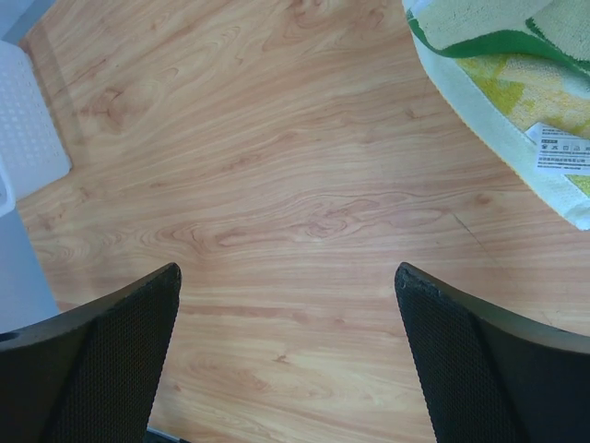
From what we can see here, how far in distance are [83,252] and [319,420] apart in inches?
19.04

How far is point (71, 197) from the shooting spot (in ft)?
1.94

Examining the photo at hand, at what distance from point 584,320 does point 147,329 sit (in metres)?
0.29

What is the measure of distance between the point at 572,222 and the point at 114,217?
1.784ft

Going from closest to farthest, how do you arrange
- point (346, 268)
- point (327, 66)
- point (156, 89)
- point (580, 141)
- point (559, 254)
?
point (580, 141), point (559, 254), point (327, 66), point (346, 268), point (156, 89)

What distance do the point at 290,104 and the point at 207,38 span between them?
114 mm

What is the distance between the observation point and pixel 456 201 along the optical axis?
10.71 inches

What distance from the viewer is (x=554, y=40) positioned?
0.19m

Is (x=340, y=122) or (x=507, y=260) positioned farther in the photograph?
(x=340, y=122)

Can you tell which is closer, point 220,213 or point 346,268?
point 346,268

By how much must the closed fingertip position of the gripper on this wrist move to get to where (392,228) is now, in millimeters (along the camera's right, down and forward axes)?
(88, -13, 157)

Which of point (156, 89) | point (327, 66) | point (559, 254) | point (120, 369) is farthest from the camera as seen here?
point (156, 89)

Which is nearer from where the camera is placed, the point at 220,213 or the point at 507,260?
the point at 507,260

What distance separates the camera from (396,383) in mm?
352

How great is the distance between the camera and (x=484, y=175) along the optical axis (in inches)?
10.10

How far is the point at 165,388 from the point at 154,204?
343 millimetres

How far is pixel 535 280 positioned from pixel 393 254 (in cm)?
10.6

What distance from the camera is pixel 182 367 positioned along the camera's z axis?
563mm

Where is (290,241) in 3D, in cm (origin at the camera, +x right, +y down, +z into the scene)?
(0.0, 2.2, 36.9)

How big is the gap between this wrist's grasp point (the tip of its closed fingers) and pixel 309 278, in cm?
22.6

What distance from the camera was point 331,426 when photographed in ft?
1.38

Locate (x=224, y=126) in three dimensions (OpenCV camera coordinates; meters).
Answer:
(-0.069, -0.097, 0.372)

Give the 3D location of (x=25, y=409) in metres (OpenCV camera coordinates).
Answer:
(-0.047, 0.034, 0.063)

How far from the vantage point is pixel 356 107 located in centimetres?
29.2

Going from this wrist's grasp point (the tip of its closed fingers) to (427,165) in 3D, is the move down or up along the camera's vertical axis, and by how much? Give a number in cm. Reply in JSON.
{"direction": "up", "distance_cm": 6.2}

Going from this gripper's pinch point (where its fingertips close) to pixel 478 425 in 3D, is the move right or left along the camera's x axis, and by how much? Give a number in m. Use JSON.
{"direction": "right", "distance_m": 0.046}

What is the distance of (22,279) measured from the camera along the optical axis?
2.471 ft
